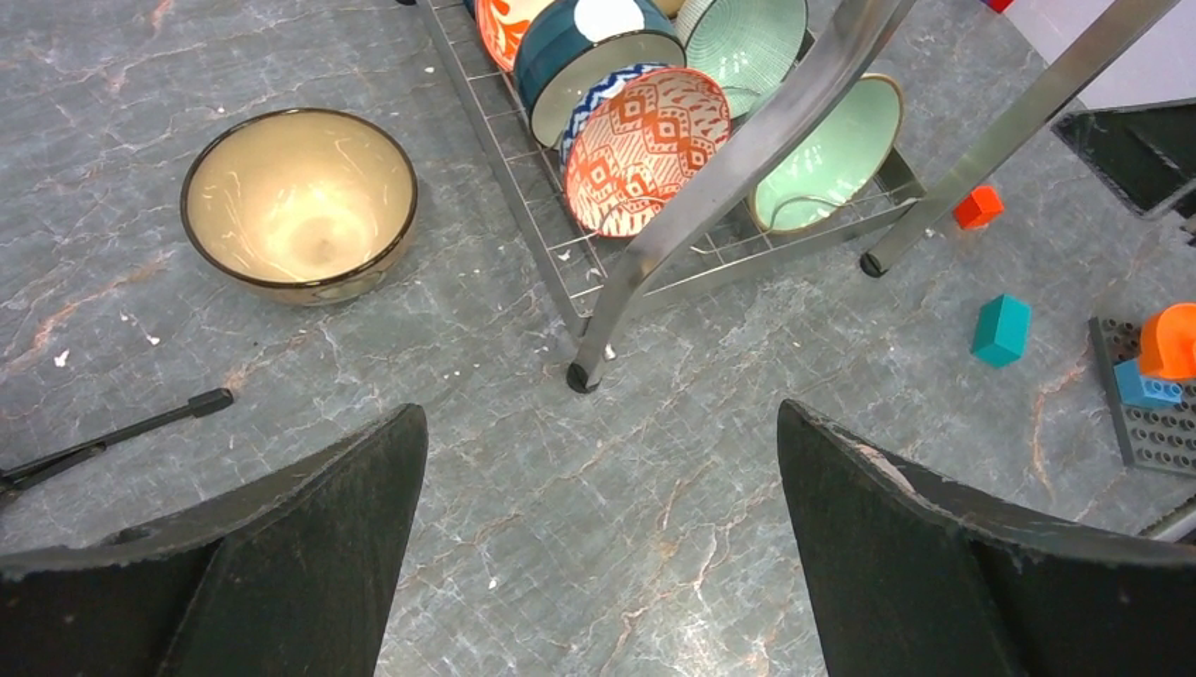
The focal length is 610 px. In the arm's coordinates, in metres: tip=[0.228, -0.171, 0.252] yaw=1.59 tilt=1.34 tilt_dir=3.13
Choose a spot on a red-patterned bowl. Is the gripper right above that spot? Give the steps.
Red-patterned bowl: pixel (653, 134)
Where the gripper would land: (535, 549)
Gap right in the image ≈ 0.063 m
Gap up in the image ≈ 0.265 m
Image right, in the arm's axes = (cos(yaw), sin(yaw)) = (cos(1.59), sin(1.59)) = (-0.019, 1.000)
Image up, in the arm's axes = (-sin(yaw), cos(yaw)) = (-1.000, -0.019)
Move = gap right · image right + gap up · image up = 0.063 · (-0.019, 1.000) + 0.265 · (-1.000, -0.019) = (-0.266, 0.058) m
Goal = tip + move = (0.228, -0.171) + (-0.266, 0.058) = (-0.038, -0.113) m
Distance to move = √((-0.266)² + 0.058²) = 0.272 m
Lined up (within 0.02 m)? 0.272 ≥ 0.02, so no
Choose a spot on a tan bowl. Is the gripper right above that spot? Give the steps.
Tan bowl: pixel (296, 203)
Where the gripper would land: (535, 549)
Gap right in the image ≈ -0.171 m
Gap up in the image ≈ 0.211 m
Image right, in the arm's axes = (cos(yaw), sin(yaw)) = (cos(1.59), sin(1.59)) = (-0.019, 1.000)
Image up, in the arm's axes = (-sin(yaw), cos(yaw)) = (-1.000, -0.019)
Move = gap right · image right + gap up · image up = -0.171 · (-0.019, 1.000) + 0.211 · (-1.000, -0.019) = (-0.208, -0.175) m
Goal = tip + move = (0.228, -0.171) + (-0.208, -0.175) = (0.020, -0.346) m
Distance to move = √((-0.208)² + (-0.175)²) = 0.272 m
Lined up (within 0.02 m)? 0.272 ≥ 0.02, so no
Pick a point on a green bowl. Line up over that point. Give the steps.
Green bowl: pixel (824, 172)
Where the gripper would land: (535, 549)
Gap right in the image ≈ 0.192 m
Gap up in the image ≈ 0.255 m
Image right, in the arm's axes = (cos(yaw), sin(yaw)) = (cos(1.59), sin(1.59)) = (-0.019, 1.000)
Image up, in the arm's axes = (-sin(yaw), cos(yaw)) = (-1.000, -0.019)
Move = gap right · image right + gap up · image up = 0.192 · (-0.019, 1.000) + 0.255 · (-1.000, -0.019) = (-0.259, 0.187) m
Goal = tip + move = (0.228, -0.171) + (-0.259, 0.187) = (-0.031, 0.016) m
Distance to move = √((-0.259)² + 0.187²) = 0.319 m
Lined up before moving (within 0.02 m)? 0.319 ≥ 0.02, so no
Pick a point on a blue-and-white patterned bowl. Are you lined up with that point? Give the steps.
Blue-and-white patterned bowl: pixel (591, 35)
Where the gripper would land: (535, 549)
Gap right in the image ≈ 0.009 m
Gap up in the image ≈ 0.259 m
Image right, in the arm's axes = (cos(yaw), sin(yaw)) = (cos(1.59), sin(1.59)) = (-0.019, 1.000)
Image up, in the arm's axes = (-sin(yaw), cos(yaw)) = (-1.000, -0.019)
Move = gap right · image right + gap up · image up = 0.009 · (-0.019, 1.000) + 0.259 · (-1.000, -0.019) = (-0.259, 0.004) m
Goal = tip + move = (0.228, -0.171) + (-0.259, 0.004) = (-0.031, -0.167) m
Distance to move = √((-0.259)² + 0.004²) = 0.259 m
Lined up (within 0.02 m)? 0.259 ≥ 0.02, so no
